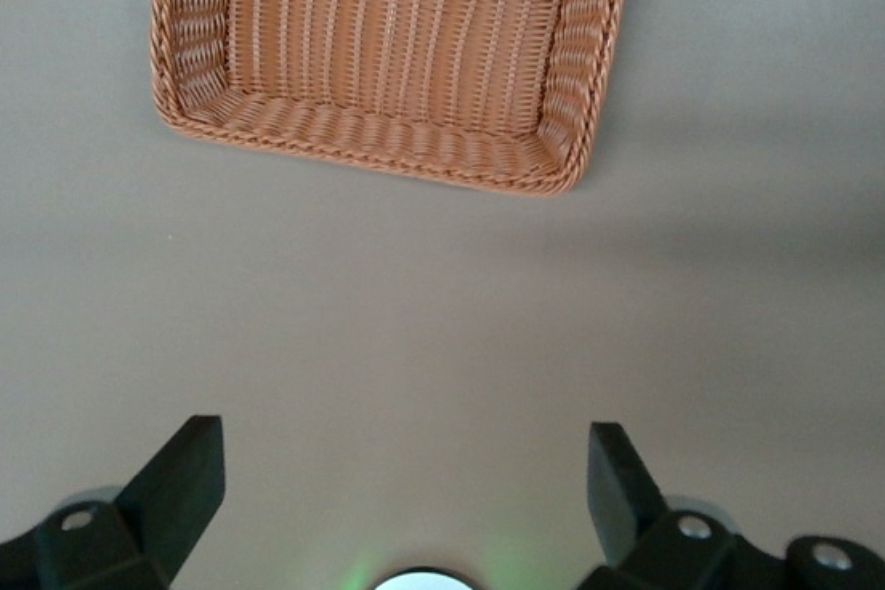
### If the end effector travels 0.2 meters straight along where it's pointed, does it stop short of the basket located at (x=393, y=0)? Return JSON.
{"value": true}

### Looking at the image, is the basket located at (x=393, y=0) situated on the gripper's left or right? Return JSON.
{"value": "left"}

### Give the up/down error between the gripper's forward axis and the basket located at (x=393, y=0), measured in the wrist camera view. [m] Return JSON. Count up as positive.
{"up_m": 0.210}

